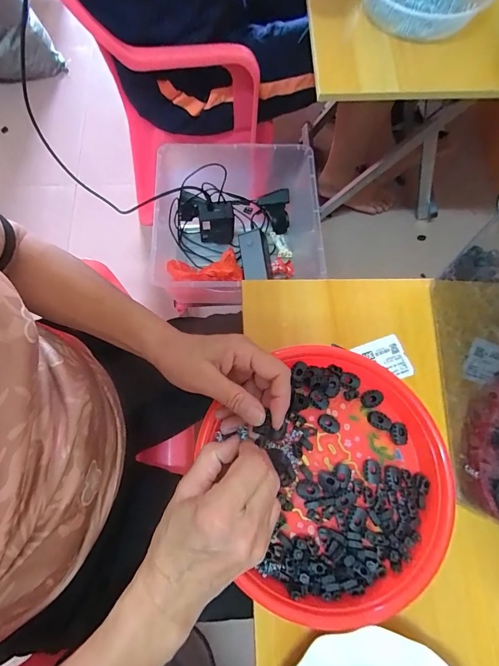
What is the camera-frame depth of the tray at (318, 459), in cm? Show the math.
Edges: (338, 346), (338, 631)
Actual span across the line of sight ≈ 28.0 cm
Span in pixels = 631 − 346 = 285 px
Focal length ≈ 340 px
Depth = focal length × actual span ÷ span in pixels = 340 × 28.0 ÷ 285 = 33.4 cm
